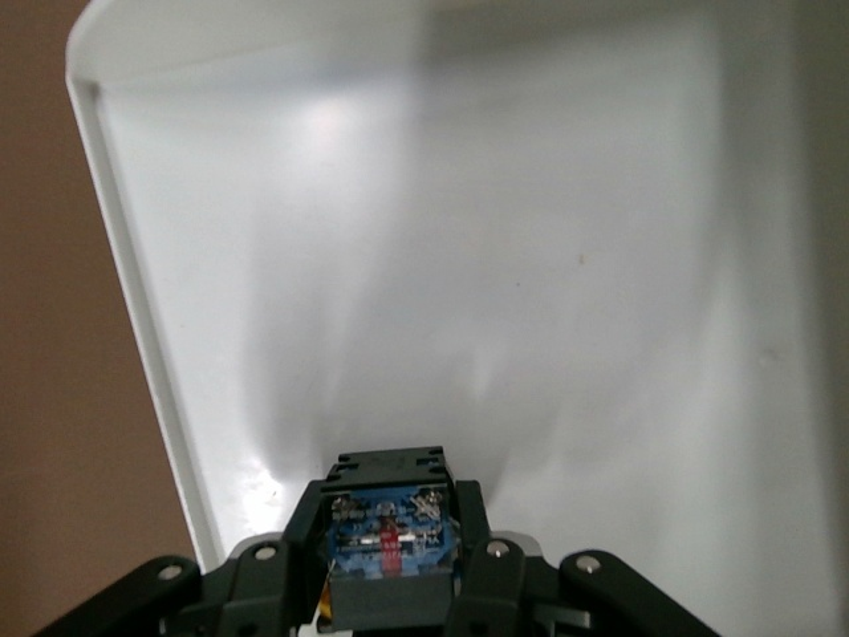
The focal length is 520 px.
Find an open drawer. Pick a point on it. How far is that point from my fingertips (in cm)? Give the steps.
Where the fingertips would meet: pixel (393, 507), depth ≈ 16.4 cm
Open drawer: pixel (438, 224), depth ≈ 17.7 cm
Forward = object depth - fingertip depth = 17.7 - 16.4 = 1.3 cm
Right of the fingertips ≈ 1.5 cm
Down from the fingertips ≈ -9.3 cm
Total distance = √(forward² + right² + down²) = √(1.3² + 1.5² + (-9.3)²) = 9.5 cm
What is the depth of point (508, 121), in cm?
17.2
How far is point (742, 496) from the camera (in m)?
0.188
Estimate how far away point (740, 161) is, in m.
0.173
